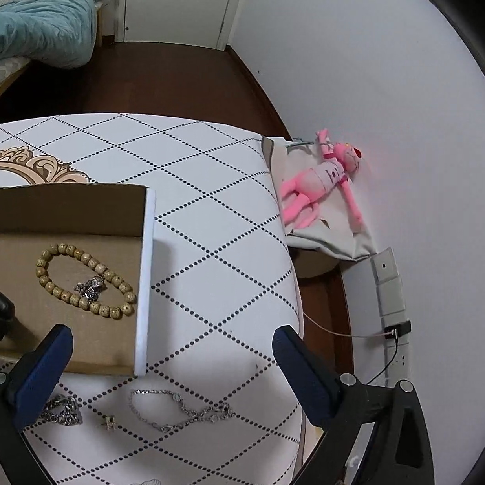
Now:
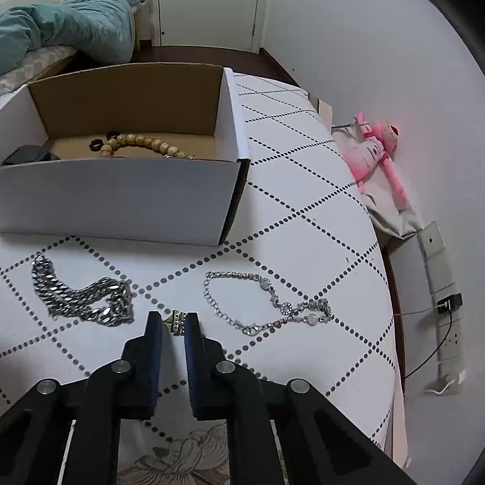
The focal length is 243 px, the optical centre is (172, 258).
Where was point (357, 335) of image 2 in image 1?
[257, 424]
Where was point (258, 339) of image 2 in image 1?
[171, 433]
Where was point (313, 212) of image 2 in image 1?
[230, 323]
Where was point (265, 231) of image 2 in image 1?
[181, 350]
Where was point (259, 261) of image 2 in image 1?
[173, 378]
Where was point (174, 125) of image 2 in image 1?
[103, 231]
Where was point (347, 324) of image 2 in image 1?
[247, 418]
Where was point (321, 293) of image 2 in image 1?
[226, 398]
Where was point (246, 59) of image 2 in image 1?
[211, 58]
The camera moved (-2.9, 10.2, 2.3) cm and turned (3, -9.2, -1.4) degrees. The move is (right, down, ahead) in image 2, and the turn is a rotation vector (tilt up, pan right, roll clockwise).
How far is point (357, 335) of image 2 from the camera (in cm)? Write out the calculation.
Same point in image 1: (257, 424)
Lens distortion: too large to triangulate
Estimated depth: about 11.9 cm
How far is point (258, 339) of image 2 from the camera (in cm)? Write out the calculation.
Same point in image 1: (171, 433)
Lens distortion: too large to triangulate
Estimated depth: about 12.4 cm
